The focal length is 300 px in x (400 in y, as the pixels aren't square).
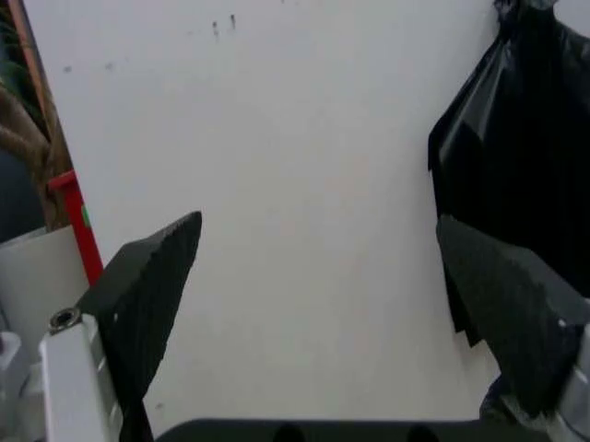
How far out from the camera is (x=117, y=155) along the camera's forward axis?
52.2cm

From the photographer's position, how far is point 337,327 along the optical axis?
0.554m

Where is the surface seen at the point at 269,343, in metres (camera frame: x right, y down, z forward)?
(-0.042, 0.171, 0.566)

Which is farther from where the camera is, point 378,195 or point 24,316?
point 24,316

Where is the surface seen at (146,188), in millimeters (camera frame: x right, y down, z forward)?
(-259, -48, 528)

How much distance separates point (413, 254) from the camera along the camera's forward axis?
1.712 ft

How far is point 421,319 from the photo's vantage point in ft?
1.784

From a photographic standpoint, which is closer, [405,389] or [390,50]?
[390,50]

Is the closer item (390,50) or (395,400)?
(390,50)

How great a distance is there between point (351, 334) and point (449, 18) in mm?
426

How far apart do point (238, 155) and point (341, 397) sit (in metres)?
0.398

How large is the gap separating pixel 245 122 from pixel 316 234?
18.8 cm

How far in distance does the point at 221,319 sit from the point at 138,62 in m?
0.368

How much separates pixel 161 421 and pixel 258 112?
1.652 ft

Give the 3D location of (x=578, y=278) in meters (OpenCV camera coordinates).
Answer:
(0.434, 0.061, 0.445)

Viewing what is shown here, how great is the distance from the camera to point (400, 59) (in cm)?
46.6

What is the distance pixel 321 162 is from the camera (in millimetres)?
502

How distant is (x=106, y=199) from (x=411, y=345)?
1.957ft

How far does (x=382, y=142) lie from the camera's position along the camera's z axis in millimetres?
490

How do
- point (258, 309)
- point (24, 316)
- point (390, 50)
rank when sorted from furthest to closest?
point (24, 316)
point (258, 309)
point (390, 50)

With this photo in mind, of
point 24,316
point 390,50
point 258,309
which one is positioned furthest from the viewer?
point 24,316

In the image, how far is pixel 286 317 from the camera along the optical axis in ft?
1.820

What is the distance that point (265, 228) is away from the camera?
1.730 ft
